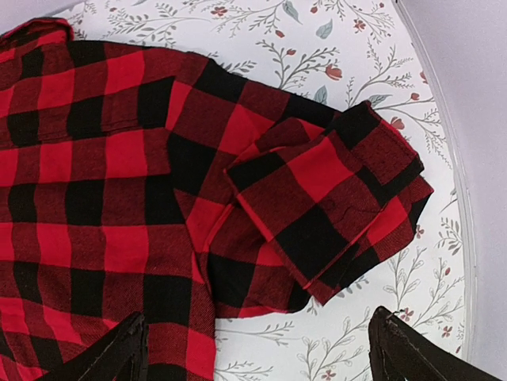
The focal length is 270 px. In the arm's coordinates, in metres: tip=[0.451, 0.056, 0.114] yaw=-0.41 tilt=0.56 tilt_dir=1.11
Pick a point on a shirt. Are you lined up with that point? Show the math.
Shirt: at (180, 190)
Spot straight below the gripper: (254, 280)
Offset right in the picture: about -0.053 m
Offset up in the picture: about 0.065 m
Picture right, in the arm's axes = (cos(yaw), sin(yaw)) = (cos(-0.41), sin(-0.41)) = (0.917, -0.399)
Picture up, in the arm's axes = (-sin(yaw), cos(yaw)) = (0.399, 0.917)
Move = offset right * picture right + offset up * picture up = -0.053 * (0.917, -0.399) + 0.065 * (0.399, 0.917) = (-0.023, 0.081) m
Target = tip + move = (0.451, 0.056) + (-0.023, 0.081) = (0.428, 0.137) m
Distance to move = sqrt((-0.023)^2 + 0.081^2) = 0.084 m
Lined up (within 0.02 m)? 0.084 >= 0.02, so no
